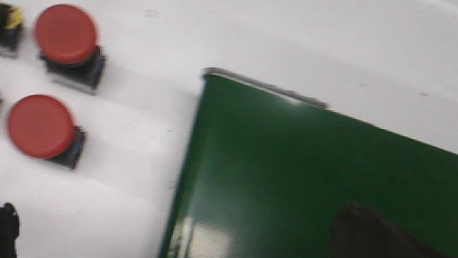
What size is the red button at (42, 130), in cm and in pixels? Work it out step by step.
Physical size ≈ 3.7 cm
Edges: (26, 98), (55, 155)
Apparent size = √((55 - 26)² + (155 - 98)²) = 64 px
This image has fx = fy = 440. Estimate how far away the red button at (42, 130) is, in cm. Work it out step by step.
Distance from the camera = focal length · physical size / apparent size = 440 · 3.7 / 64 = 25.4 cm
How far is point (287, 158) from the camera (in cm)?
27.3
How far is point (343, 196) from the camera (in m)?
0.273
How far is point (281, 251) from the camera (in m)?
0.260
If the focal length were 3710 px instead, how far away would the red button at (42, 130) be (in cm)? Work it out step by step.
Distance from the camera = focal length · physical size / apparent size = 3710 · 3.7 / 64 = 214.5 cm
